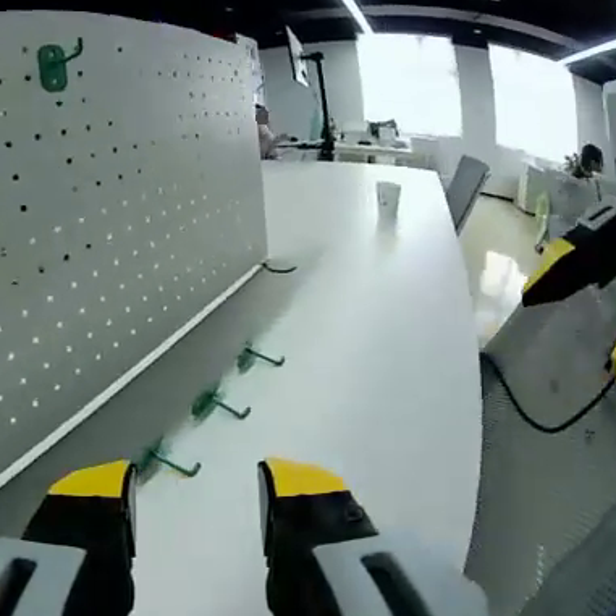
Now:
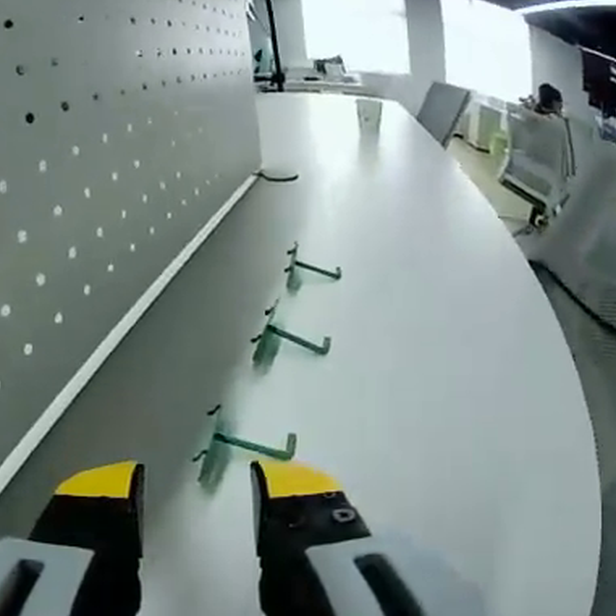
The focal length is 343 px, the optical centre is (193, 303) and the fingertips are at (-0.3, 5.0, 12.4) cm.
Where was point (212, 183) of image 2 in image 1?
[212, 274]
